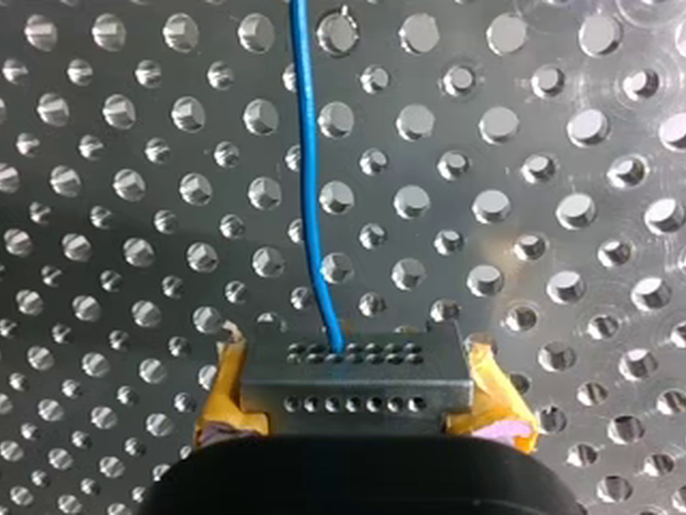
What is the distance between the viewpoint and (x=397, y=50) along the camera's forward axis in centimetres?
15.5

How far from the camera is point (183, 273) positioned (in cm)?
18.9

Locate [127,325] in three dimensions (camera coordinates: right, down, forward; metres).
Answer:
(-0.067, 0.021, 0.200)

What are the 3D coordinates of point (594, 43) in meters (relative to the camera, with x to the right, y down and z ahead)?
(0.056, -0.047, 0.145)

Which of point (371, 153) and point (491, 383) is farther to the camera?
point (371, 153)

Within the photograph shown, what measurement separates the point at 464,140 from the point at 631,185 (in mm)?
40

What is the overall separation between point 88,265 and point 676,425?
0.566ft

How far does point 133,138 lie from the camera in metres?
0.177

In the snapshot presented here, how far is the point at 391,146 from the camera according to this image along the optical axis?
163 mm

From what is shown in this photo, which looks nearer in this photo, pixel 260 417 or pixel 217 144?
pixel 260 417

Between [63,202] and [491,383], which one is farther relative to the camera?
[63,202]

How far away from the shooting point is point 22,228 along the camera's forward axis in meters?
0.196

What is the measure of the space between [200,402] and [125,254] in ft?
0.171

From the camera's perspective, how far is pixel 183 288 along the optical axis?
19.1 cm

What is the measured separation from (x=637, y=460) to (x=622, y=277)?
55 mm

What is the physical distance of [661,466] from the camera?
177 mm

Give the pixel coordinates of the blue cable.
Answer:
(309, 194)

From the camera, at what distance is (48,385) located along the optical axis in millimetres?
215
